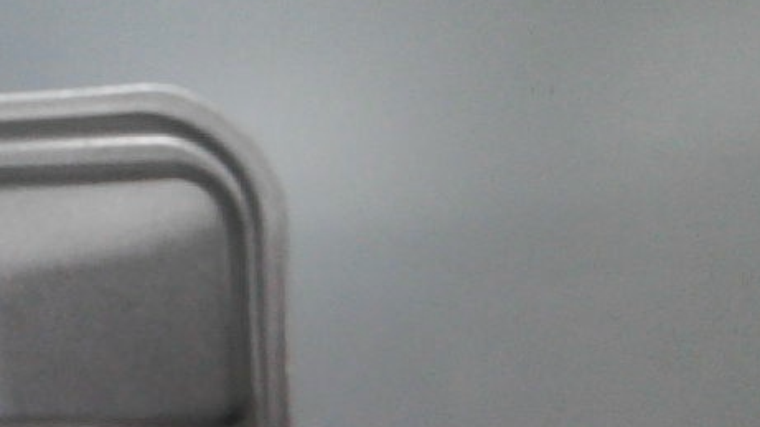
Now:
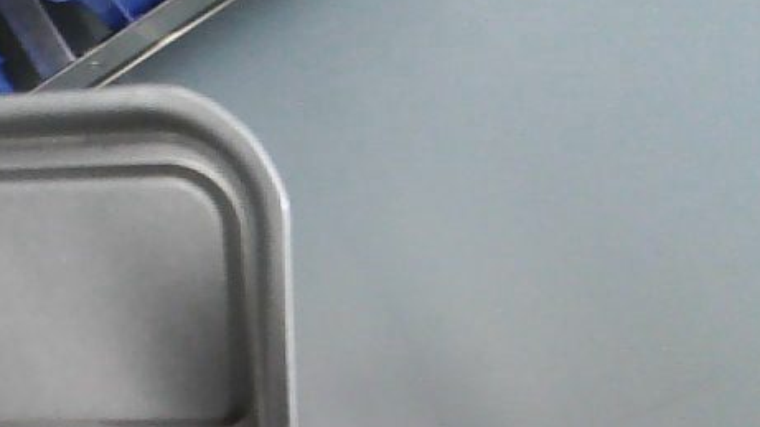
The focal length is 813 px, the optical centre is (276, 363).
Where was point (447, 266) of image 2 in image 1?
[448, 266]
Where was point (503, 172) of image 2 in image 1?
[504, 172]
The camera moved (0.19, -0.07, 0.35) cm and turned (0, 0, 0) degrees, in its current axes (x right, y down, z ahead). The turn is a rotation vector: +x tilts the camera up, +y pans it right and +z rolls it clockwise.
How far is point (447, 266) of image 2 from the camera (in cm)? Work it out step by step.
Match in image 1: (448, 266)
Lens distortion: small
Without the rotation = (448, 266) rotated by (0, 0, 0) degrees = (448, 266)
Disparity in x = 448 - 447 = 1 px, too small to triangulate
Depth by eye: about 94.1 cm
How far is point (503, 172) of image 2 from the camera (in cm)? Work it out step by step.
Match in image 1: (504, 172)
Lens distortion: small
Without the rotation = (504, 172) rotated by (0, 0, 0) degrees = (504, 172)
Disparity in x = 504 - 503 = 1 px, too small to triangulate
Depth by eye: about 92.7 cm
